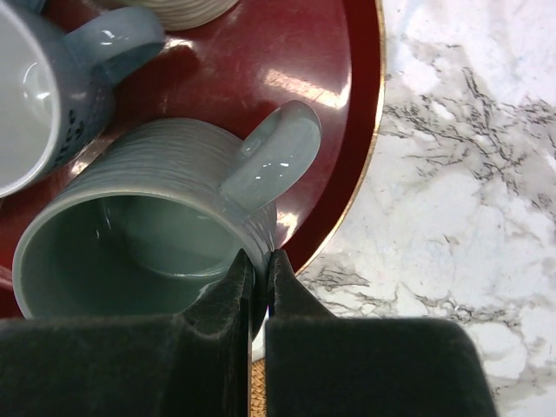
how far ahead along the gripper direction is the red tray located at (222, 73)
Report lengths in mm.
99

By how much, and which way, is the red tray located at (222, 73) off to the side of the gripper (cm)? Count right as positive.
-2.6

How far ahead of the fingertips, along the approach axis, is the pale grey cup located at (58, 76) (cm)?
1.7

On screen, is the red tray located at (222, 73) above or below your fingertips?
above

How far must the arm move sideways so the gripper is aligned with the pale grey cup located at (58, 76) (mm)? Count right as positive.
-62

